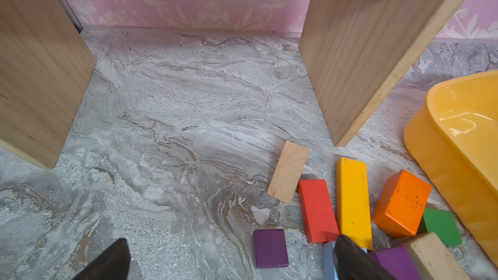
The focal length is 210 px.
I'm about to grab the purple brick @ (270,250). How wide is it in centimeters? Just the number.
2.9
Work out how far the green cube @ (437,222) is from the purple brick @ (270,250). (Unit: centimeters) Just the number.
17.7
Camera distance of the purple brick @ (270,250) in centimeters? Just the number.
19.2
